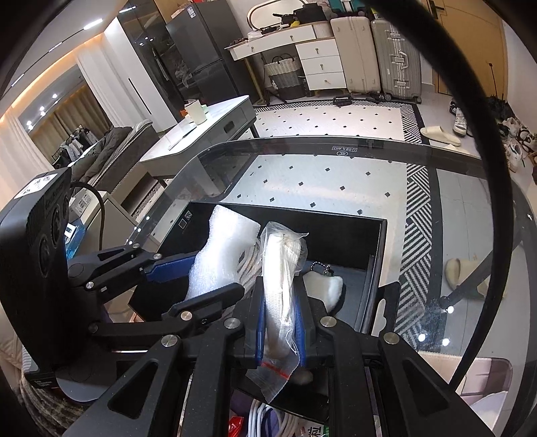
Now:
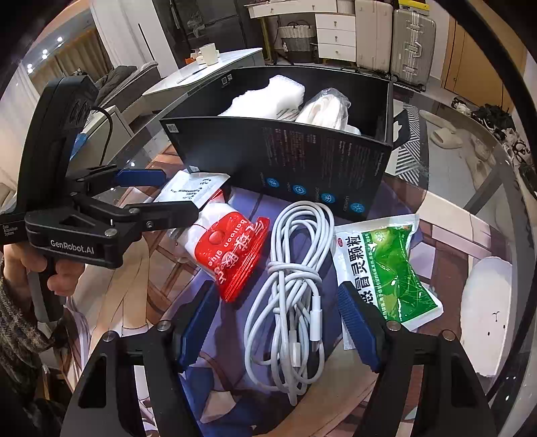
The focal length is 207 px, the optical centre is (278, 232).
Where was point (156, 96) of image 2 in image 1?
[152, 163]
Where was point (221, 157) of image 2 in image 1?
hidden
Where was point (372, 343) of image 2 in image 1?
on the gripper
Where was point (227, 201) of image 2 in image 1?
hidden
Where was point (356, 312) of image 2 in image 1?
on the gripper
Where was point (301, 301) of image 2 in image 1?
out of view
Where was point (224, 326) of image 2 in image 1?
out of view
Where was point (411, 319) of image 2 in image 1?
out of view
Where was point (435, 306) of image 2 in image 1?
out of view
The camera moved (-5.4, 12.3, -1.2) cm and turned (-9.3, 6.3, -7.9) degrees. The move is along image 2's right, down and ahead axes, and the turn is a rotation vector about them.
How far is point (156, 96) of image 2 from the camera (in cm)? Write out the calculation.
Same point in image 1: (152, 163)
Lens distortion: too large to triangulate
Depth by eye ≈ 79.8 cm
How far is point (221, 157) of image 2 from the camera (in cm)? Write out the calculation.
Same point in image 1: hidden, so can't triangulate
Depth by eye ≈ 14.9 cm
